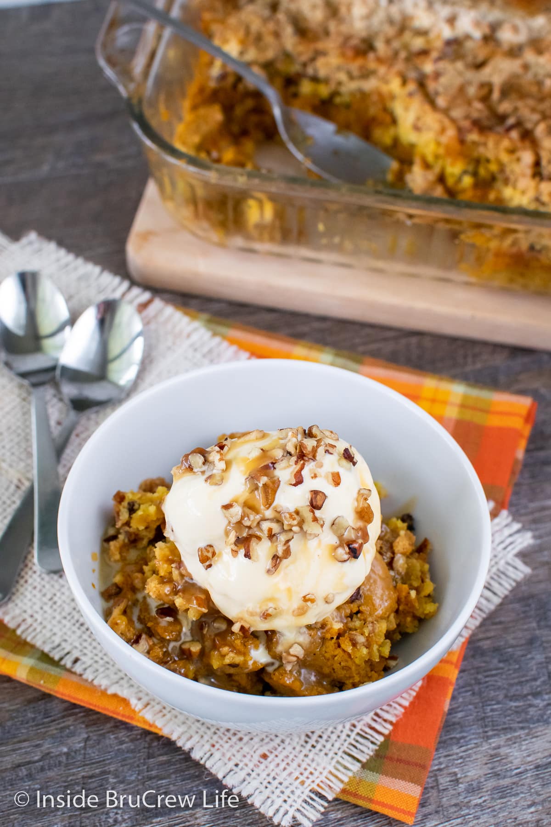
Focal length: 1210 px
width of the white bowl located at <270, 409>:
14.8 cm.
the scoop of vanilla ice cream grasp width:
6.9 cm.
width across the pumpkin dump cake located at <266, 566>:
10.7 cm.
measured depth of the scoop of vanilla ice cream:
38.1 cm.
